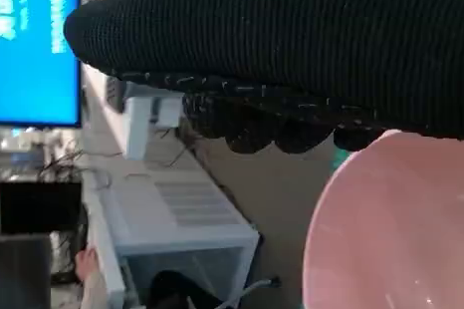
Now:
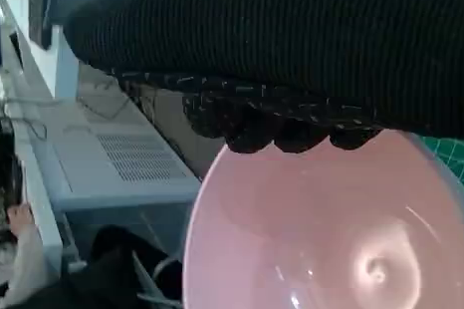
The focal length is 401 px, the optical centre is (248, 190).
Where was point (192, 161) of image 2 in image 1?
[243, 207]
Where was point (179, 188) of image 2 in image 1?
[231, 233]
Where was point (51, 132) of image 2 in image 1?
[114, 180]
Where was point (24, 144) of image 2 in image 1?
[91, 192]
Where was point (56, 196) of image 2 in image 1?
[118, 242]
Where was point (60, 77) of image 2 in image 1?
[131, 137]
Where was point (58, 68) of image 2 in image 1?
[131, 129]
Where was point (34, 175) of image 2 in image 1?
[99, 222]
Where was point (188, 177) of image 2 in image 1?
[239, 222]
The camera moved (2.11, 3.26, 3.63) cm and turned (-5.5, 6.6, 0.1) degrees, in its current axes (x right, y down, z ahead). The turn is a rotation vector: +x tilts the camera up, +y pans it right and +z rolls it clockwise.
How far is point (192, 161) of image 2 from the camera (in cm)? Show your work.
Same point in image 1: (243, 207)
Lens distortion: small
With the camera's turn undone = (243, 207) rotated by (5.5, -6.6, -0.1) degrees = (196, 168)
Parallax in y = 168 - 161 = 7 px, too small to triangulate
Estimated depth ≈ 192.2 cm
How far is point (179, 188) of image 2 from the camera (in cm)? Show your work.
Same point in image 1: (231, 233)
Lens distortion: small
With the camera's turn undone = (231, 233) rotated by (5.5, -6.6, -0.1) degrees = (185, 195)
Parallax in y = 195 - 188 = 7 px, too small to triangulate
Estimated depth ≈ 171.7 cm
